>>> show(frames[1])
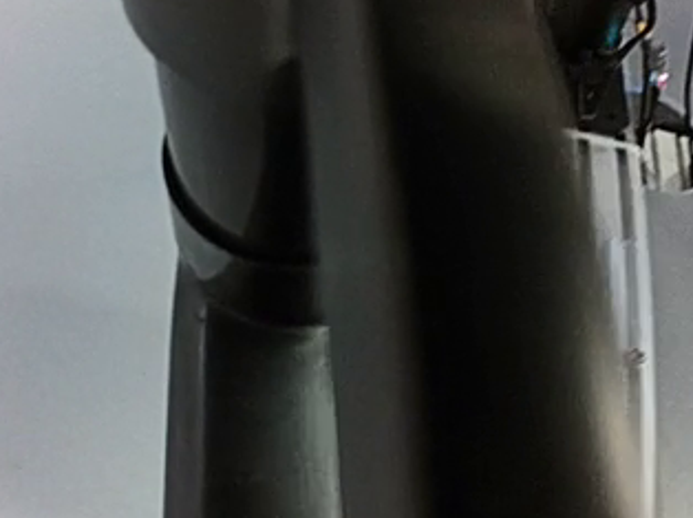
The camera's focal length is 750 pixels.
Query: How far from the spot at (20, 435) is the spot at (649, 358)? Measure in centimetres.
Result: 36.9 centimeters.
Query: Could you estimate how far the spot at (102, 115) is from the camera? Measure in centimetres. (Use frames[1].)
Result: 49.9 centimeters.
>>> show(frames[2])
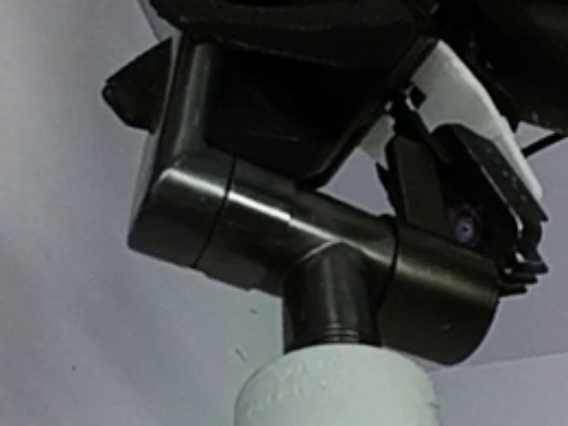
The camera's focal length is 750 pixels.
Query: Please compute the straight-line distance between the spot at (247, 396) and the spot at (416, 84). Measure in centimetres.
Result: 15.8 centimeters.
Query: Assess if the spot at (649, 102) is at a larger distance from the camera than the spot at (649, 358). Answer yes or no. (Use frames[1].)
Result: Yes.
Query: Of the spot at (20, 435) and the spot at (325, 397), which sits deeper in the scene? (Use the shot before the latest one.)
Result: The spot at (20, 435).
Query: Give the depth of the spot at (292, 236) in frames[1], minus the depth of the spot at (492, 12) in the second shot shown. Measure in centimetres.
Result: -21.8 centimeters.
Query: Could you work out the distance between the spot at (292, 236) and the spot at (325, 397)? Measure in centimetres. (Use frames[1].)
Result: 2.0 centimeters.
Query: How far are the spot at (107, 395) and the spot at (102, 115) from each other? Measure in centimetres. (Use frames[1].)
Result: 20.8 centimeters.
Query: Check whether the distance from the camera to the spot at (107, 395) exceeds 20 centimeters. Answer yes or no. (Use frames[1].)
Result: Yes.
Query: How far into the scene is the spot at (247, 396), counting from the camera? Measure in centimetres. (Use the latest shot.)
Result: 12.3 centimeters.
